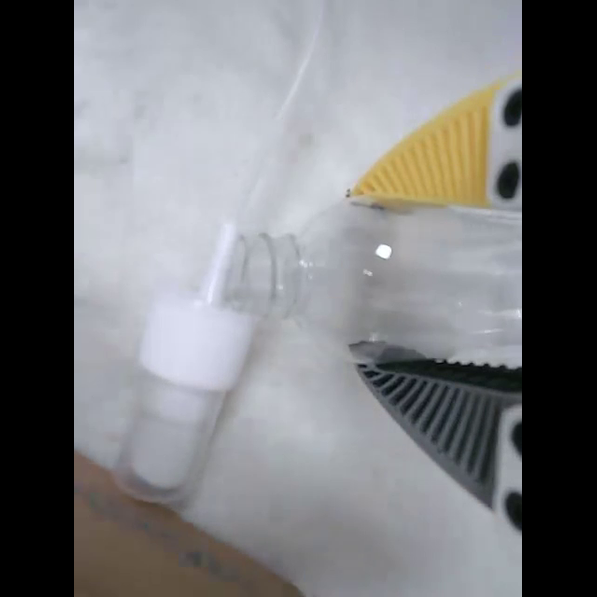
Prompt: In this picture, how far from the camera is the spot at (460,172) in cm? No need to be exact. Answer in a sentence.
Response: I'd estimate 10 cm.

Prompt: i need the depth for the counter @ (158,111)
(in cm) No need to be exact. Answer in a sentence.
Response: Its depth is about 11 cm.

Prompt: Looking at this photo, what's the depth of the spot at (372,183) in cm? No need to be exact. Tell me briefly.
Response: About 13 cm from the camera.

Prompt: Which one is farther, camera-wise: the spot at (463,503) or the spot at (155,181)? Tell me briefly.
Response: The spot at (463,503), by depth.

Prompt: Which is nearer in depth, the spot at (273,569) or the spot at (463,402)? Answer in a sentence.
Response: The nearer one is the spot at (463,402).

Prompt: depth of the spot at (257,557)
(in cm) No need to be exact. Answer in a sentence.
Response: The spot at (257,557) sits about 13 cm away.

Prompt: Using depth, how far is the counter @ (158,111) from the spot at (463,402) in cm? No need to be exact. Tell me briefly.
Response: Approximately 11 cm.

